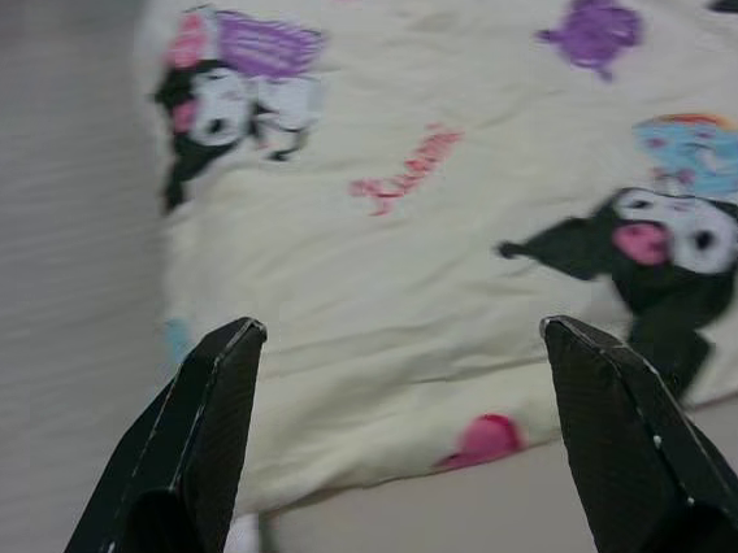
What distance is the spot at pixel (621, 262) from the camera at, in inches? 16.4
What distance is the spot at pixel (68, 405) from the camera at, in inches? 32.9
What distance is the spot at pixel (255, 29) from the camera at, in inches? 22.1
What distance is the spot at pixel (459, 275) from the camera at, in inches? 16.2
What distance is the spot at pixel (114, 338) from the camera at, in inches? 34.6
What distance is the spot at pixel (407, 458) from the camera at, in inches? 14.8
